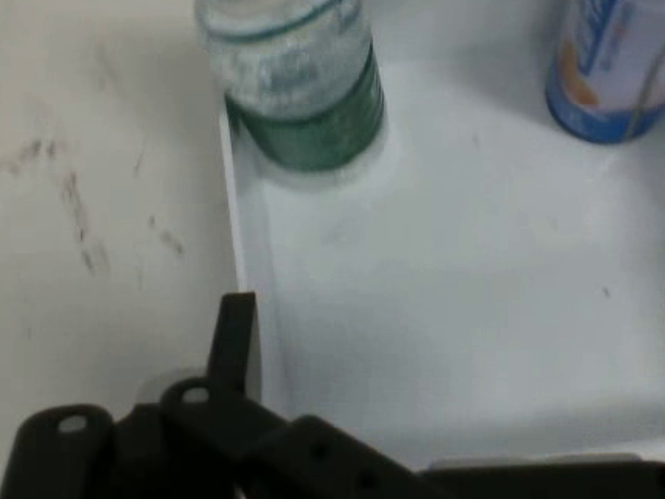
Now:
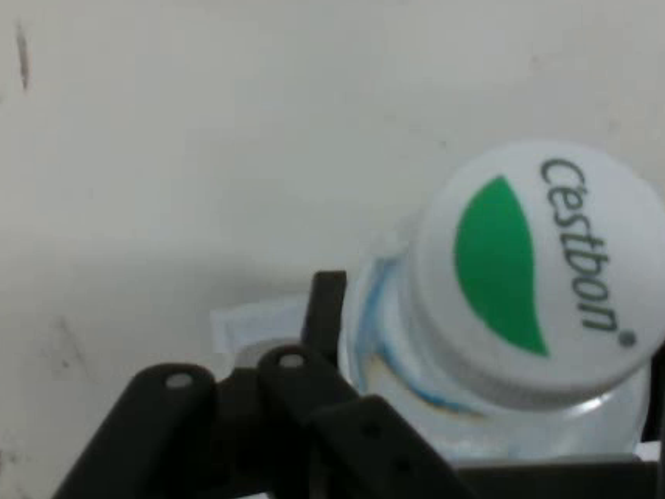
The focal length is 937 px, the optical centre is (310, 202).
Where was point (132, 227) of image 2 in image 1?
out of view
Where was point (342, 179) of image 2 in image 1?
out of view
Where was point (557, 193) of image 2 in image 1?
out of view
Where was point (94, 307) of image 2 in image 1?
[126, 41]
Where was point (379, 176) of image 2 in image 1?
out of view
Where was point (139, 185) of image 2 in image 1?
out of view
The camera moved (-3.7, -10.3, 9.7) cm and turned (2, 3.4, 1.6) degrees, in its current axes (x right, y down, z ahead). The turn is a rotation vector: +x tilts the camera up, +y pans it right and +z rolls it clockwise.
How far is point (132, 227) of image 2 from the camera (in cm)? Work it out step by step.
Same point in image 1: out of view, so can't triangulate
Depth ≈ 37.9 cm
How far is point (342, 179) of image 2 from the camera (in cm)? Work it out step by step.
Same point in image 1: out of view, so can't triangulate
Depth ≈ 37.8 cm
